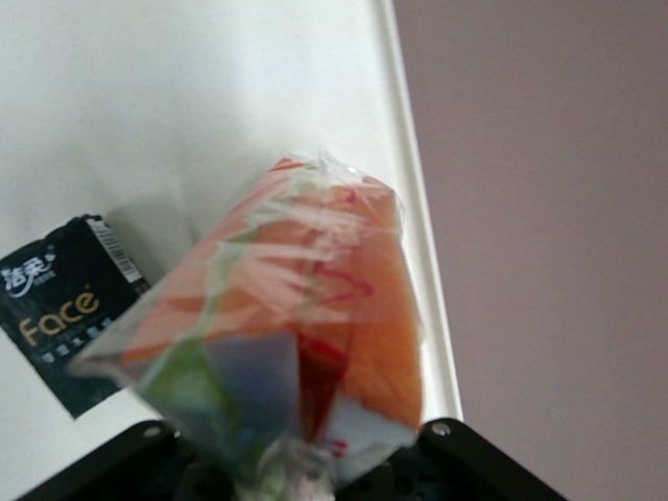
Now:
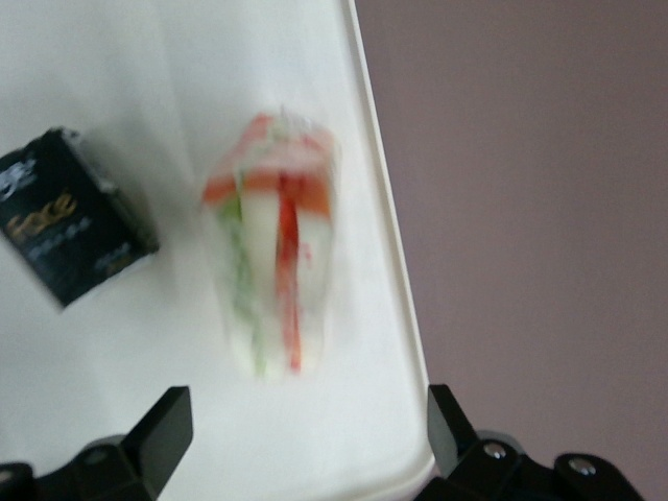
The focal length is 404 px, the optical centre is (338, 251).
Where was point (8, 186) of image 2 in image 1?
[22, 284]
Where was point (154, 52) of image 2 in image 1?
[189, 128]
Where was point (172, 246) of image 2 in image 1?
hidden
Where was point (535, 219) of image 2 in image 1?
[578, 303]
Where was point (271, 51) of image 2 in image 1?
[314, 129]
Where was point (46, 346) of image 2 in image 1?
[45, 454]
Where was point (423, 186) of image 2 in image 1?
[466, 270]
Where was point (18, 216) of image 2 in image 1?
[29, 319]
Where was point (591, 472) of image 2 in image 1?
on the gripper
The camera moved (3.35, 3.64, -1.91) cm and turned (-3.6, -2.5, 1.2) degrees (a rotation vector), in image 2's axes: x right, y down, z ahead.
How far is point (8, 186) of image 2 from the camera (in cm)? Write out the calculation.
Match in image 1: (22, 284)
Lens distortion: small
Corrected for the turn = (22, 284) rotated by (3.6, 2.5, -1.2) degrees = (51, 264)
Parallax in y = 264 - 186 = 78 px
Pixels from centre = 264 - 251 = 13 px
Depth = (focal length * move down - pixels from centre * move ahead) / parallax = (404 * 3.64 - 13 * (-1.91)) / 78 = (1470.56 - (-24.83)) / 78 = 1495.39 / 78 = 19.2 cm
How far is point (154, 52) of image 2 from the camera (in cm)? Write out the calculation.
Match in image 1: (189, 128)
Lens distortion: small
Corrected for the turn = (189, 128) rotated by (3.6, 2.5, -1.2) degrees = (203, 105)
Parallax in y = 105 - 52 = 53 px
Pixels from centre = 105 - 251 = -146 px
Depth = (focal length * move down - pixels from centre * move ahead) / parallax = (404 * 3.64 - (-146) * (-1.91)) / 53 = (1470.56 - 278.86) / 53 = 1191.7 / 53 = 22.5 cm
